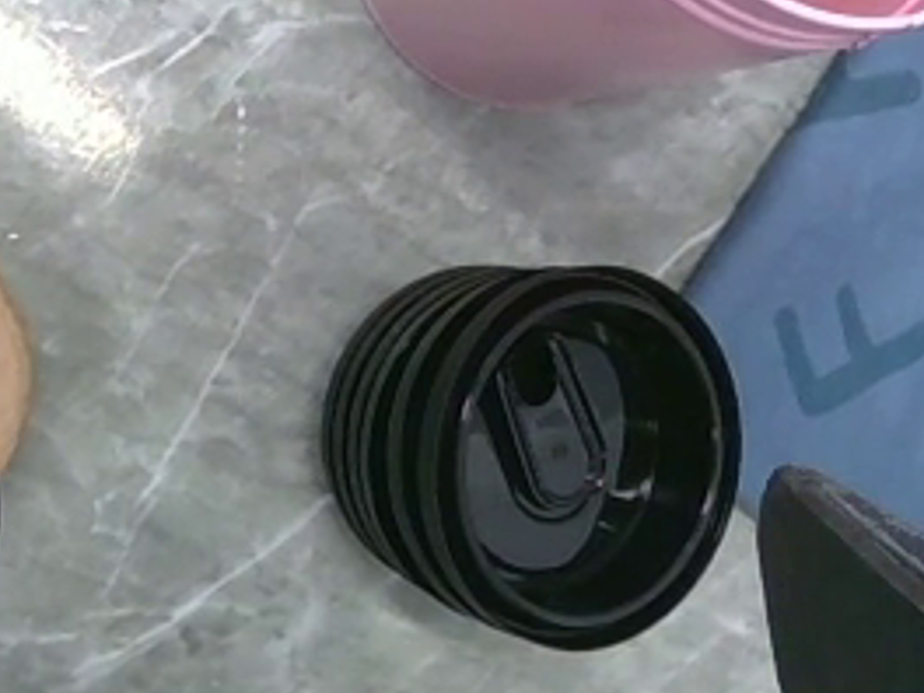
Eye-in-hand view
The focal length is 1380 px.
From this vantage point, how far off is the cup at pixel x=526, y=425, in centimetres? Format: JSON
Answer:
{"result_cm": 32.7}
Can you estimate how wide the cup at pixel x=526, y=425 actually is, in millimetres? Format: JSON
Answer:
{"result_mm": 105}
